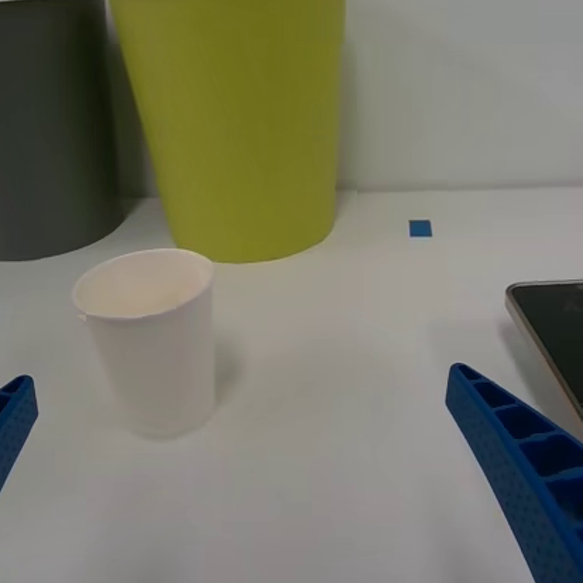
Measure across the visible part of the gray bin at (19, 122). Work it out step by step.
Physical size ≈ 22.5 cm
Opposite edges: (1, 3), (23, 258)
Size in the image = √((23 − 1)² + (258 − 3)²) = 256 px
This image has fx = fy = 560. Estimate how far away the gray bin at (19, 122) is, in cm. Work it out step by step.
Distance = focal length × physical size / size in the image = 560 × 22.5 / 256 = 49.2 cm
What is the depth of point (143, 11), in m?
0.394
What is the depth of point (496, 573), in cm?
20.7
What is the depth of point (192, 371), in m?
0.278
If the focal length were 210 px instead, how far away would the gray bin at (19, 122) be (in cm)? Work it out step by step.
Distance = focal length × physical size / size in the image = 210 × 22.5 / 256 = 18.5 cm
